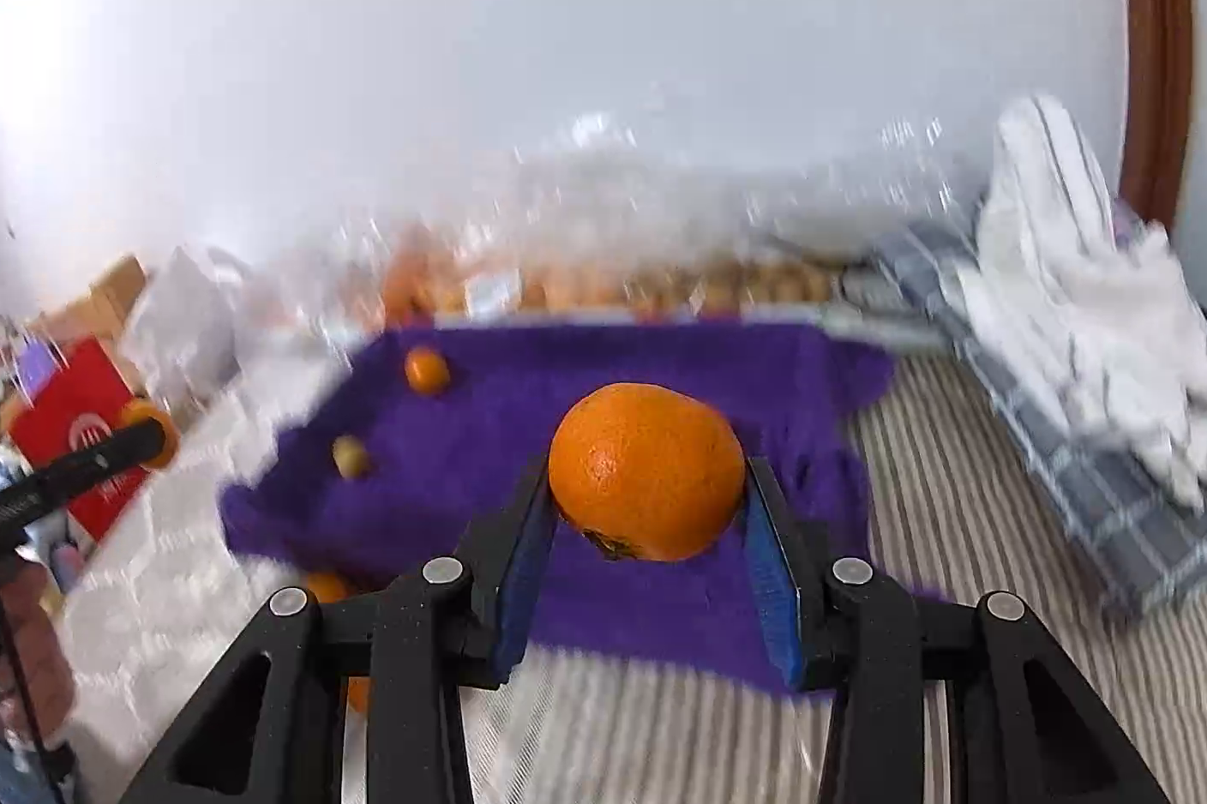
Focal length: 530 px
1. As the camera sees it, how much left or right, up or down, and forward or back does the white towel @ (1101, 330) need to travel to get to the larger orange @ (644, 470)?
Left 9.1 inches, down 1.1 inches, back 3.8 inches
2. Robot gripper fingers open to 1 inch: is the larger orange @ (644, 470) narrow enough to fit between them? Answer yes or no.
No
